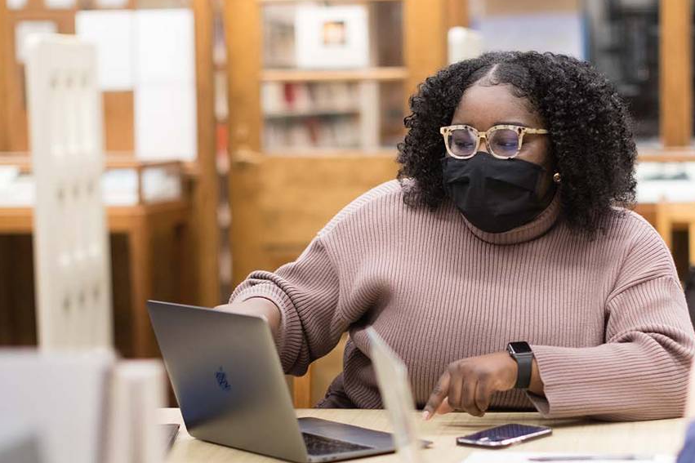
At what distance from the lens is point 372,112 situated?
6202 mm

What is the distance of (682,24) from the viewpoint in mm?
6019

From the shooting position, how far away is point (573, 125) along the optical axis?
2385 mm

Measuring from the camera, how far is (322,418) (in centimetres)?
224

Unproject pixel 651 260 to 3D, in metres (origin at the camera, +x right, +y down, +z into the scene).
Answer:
(0.51, 0.05, 2.34)

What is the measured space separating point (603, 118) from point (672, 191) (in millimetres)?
3161

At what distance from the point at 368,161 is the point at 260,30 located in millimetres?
746

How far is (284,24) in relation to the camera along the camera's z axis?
6.23 m

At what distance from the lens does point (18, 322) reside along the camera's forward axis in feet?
20.8

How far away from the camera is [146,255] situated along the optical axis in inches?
225

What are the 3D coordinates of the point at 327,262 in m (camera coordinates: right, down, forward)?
(-0.03, 0.06, 2.51)

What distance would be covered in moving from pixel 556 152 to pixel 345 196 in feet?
12.7

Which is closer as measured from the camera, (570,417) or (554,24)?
(570,417)

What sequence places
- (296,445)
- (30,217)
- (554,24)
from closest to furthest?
(296,445), (30,217), (554,24)

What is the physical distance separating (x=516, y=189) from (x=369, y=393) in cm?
44

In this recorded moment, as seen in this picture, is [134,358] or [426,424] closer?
[426,424]

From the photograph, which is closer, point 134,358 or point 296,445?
point 296,445

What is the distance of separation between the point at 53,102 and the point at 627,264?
103 cm

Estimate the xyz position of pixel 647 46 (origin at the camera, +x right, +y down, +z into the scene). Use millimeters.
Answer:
(1313, -812, 6185)

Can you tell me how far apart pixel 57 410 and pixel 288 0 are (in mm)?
5455

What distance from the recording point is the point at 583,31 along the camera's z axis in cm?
661

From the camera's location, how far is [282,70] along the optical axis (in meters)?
6.24

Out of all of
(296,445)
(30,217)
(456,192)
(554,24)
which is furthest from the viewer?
(554,24)
